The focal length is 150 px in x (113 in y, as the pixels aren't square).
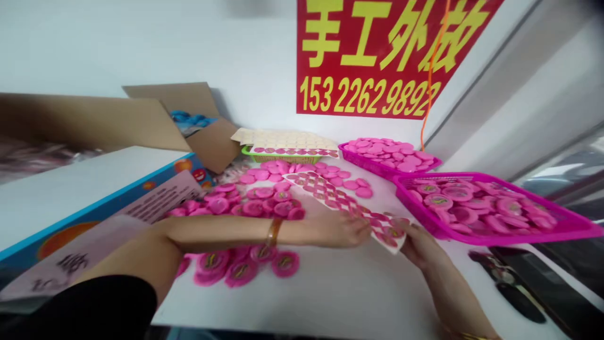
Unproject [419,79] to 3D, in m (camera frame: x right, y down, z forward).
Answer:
(0.442, -0.460, 0.573)

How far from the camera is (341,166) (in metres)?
0.678

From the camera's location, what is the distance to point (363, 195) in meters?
0.502

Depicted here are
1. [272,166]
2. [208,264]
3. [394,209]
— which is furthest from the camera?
[272,166]

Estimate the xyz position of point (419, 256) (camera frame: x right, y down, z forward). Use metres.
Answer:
(0.204, 0.208, 0.264)

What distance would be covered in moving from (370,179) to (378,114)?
0.421 meters

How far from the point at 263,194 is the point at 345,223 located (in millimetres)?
295

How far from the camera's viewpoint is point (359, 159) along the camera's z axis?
2.047ft

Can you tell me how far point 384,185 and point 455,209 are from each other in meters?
0.205

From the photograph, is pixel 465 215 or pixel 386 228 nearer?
pixel 386 228

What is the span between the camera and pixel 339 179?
57.1 centimetres

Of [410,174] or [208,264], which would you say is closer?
[208,264]

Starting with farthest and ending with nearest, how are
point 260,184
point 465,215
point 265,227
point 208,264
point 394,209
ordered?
point 260,184, point 394,209, point 465,215, point 208,264, point 265,227

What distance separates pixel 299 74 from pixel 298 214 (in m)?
0.683

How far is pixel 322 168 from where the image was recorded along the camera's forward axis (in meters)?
0.634

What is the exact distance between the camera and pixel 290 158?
627 millimetres

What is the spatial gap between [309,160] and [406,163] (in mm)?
355

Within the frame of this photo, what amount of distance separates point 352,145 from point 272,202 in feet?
1.507

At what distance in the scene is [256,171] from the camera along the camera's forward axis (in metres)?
0.578

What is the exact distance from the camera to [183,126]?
1.584 ft

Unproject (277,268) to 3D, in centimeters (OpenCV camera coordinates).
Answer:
(-5.5, 26.3, 29.5)

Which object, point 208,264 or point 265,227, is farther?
point 208,264

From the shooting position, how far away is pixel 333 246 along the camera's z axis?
22.9 centimetres
